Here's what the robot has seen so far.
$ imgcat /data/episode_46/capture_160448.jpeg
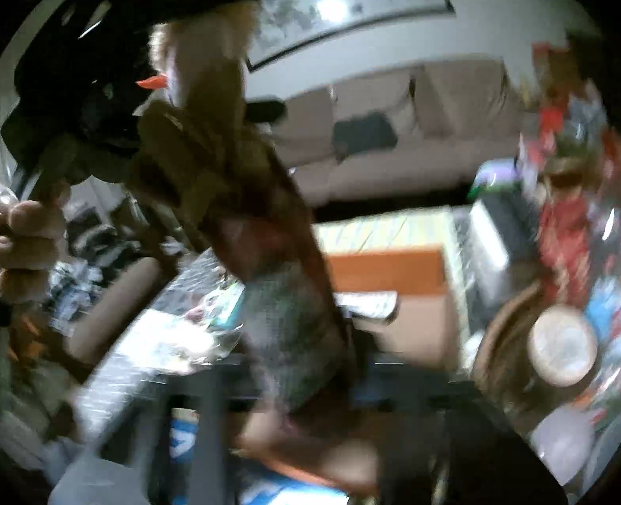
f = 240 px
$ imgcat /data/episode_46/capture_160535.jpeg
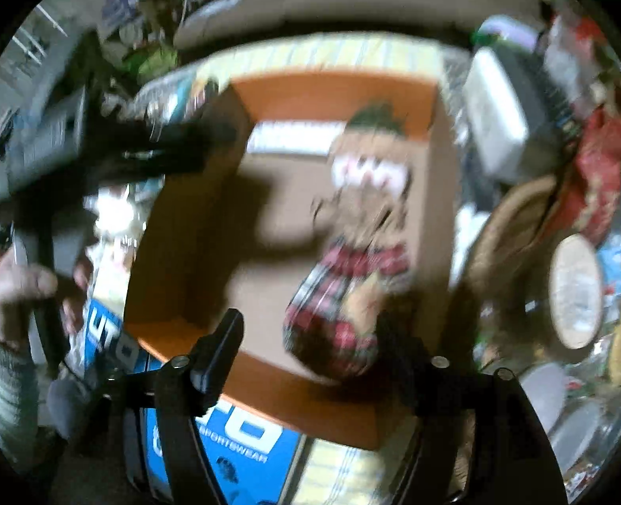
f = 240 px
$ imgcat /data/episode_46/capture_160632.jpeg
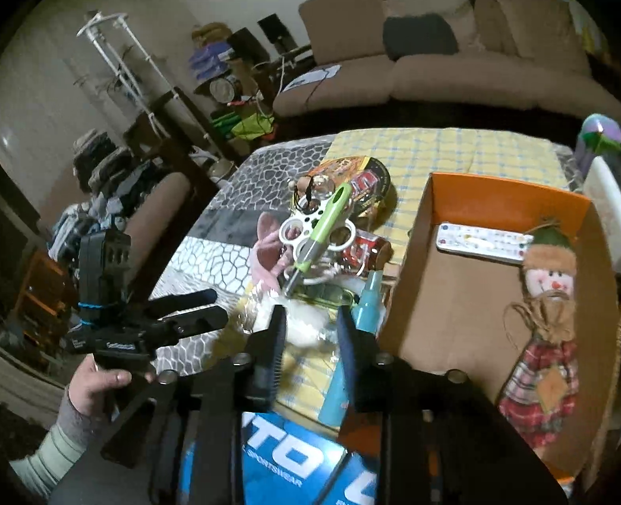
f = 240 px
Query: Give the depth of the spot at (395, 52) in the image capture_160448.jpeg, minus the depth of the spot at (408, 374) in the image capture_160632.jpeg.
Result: 117.0 cm.
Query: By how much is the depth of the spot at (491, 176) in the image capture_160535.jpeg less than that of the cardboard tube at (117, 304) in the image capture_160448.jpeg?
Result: 69.1 cm.
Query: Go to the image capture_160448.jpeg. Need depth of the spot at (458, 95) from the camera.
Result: 100.7 cm.
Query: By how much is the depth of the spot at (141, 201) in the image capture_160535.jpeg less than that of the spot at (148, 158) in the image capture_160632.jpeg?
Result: 68.9 cm.
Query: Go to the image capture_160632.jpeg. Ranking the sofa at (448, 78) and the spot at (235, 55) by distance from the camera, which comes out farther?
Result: The spot at (235, 55).
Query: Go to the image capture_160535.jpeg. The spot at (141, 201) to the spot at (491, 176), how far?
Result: 45.8 cm.
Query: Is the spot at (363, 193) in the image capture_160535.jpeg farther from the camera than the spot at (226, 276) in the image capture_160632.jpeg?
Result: No.
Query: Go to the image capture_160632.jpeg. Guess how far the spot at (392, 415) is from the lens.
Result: 5.4 cm.
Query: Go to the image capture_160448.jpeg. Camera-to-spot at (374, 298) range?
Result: 37.0 cm.
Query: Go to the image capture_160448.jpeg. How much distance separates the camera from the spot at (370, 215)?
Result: 111.3 cm.
